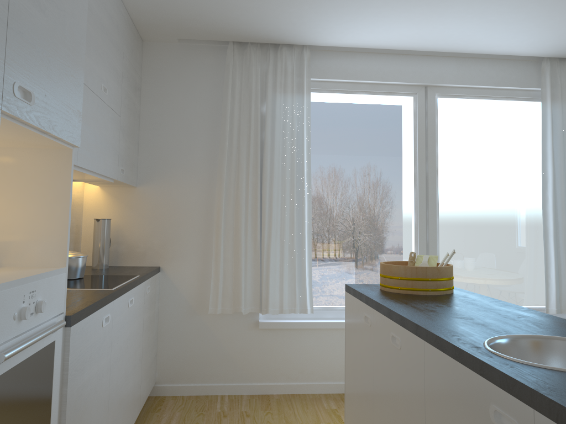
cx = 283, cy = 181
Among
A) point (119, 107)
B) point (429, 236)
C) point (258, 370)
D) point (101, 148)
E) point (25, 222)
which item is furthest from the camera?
point (429, 236)

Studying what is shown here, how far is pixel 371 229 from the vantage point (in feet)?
13.1

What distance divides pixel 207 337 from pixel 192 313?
21cm

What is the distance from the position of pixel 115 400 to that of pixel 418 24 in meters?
3.00

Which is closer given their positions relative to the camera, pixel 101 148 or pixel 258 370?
pixel 101 148

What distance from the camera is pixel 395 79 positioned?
4015 millimetres

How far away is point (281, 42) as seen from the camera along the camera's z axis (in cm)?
382

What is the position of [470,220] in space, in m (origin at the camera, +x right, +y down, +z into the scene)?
(1.56, 0.32, 4.07)

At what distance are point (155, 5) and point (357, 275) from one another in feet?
8.21

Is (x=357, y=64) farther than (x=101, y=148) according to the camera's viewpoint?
Yes

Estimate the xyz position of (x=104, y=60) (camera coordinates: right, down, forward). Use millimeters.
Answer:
(-1017, -689, 2791)

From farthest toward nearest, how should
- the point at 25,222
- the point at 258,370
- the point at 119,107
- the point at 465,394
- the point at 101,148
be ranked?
1. the point at 258,370
2. the point at 119,107
3. the point at 101,148
4. the point at 25,222
5. the point at 465,394

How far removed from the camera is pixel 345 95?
4.06 metres

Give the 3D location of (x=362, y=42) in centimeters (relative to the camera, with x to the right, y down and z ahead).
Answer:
(62, -108, 380)

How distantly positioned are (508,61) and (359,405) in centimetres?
312

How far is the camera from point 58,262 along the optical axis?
1.72 metres

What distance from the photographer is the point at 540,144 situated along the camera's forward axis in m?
4.18

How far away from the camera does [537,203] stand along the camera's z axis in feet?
13.6

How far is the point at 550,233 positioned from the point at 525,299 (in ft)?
1.91

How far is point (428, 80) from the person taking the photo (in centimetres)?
404

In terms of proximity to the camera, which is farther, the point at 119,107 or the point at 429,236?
the point at 429,236

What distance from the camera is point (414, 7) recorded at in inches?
125

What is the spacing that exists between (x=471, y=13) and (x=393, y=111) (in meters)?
1.05
